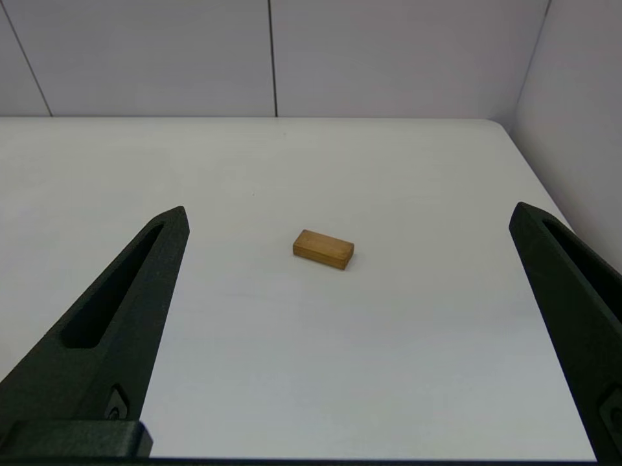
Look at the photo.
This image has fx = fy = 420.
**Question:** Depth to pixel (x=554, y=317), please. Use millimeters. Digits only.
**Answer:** 101

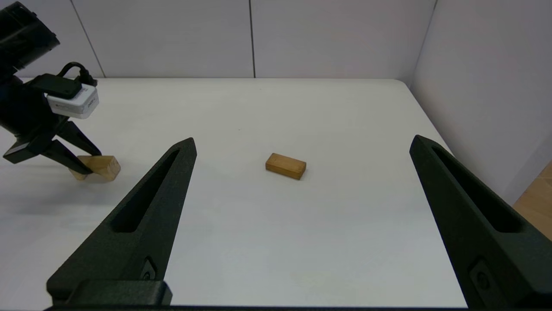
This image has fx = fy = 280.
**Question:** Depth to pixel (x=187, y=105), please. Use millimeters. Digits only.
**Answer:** 620

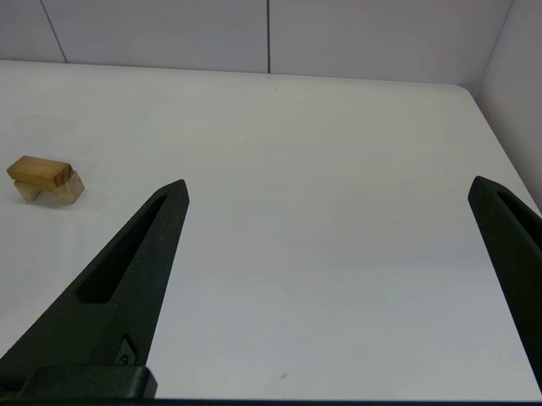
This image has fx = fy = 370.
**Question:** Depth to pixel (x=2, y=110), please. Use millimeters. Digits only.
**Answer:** 614

